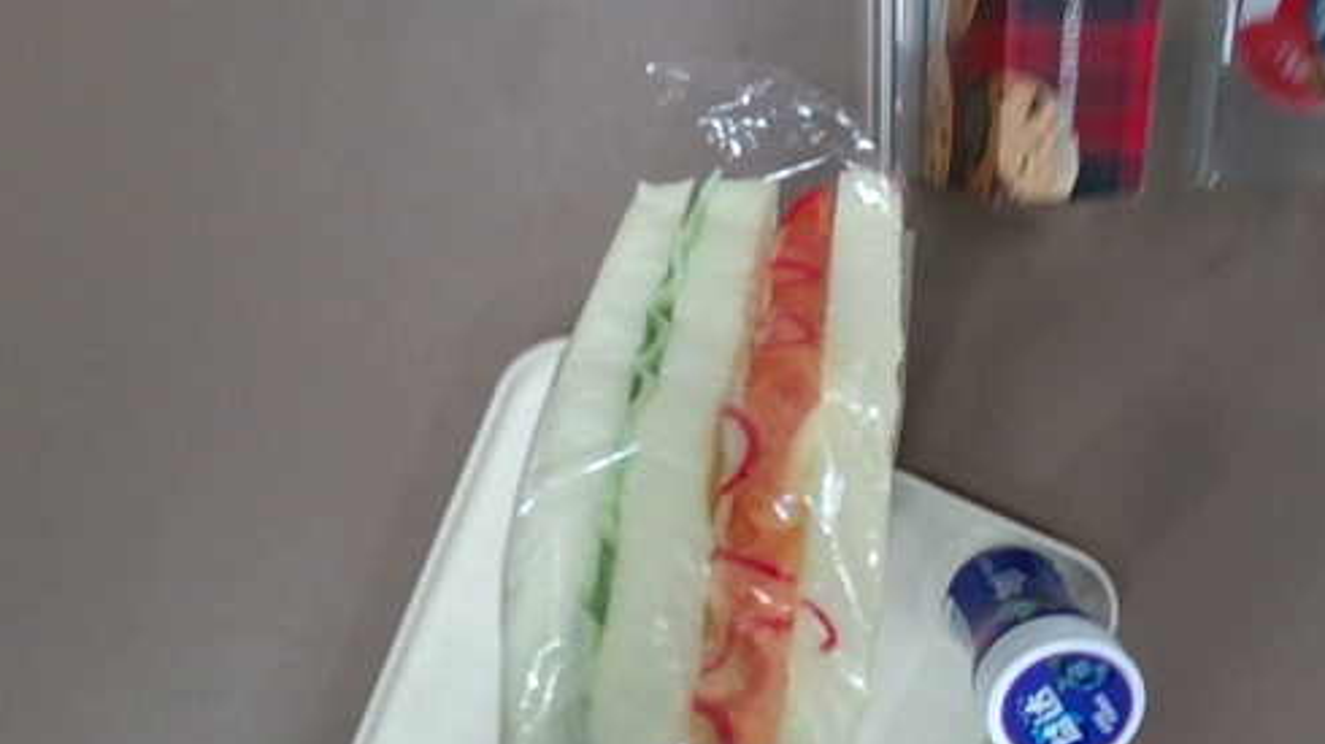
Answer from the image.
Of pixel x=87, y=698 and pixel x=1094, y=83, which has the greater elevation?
Pixel x=1094, y=83.
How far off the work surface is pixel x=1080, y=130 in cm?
11.2 centimetres.
